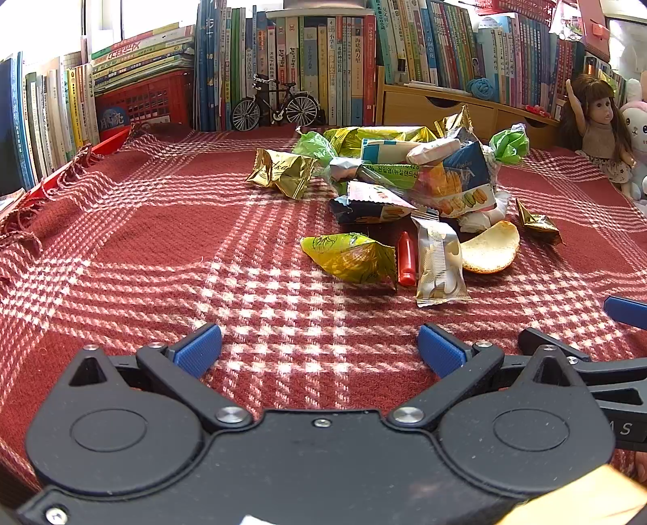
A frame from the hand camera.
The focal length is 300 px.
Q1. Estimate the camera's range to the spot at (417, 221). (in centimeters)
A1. 19.7 cm

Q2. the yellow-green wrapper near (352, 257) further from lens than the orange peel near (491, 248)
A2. no

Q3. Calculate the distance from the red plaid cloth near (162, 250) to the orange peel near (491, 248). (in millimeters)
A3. 253 mm

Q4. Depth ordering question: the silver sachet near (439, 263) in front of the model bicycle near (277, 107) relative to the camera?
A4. yes

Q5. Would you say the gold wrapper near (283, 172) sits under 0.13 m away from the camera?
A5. no

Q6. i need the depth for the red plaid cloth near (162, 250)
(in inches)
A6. 8.2 in

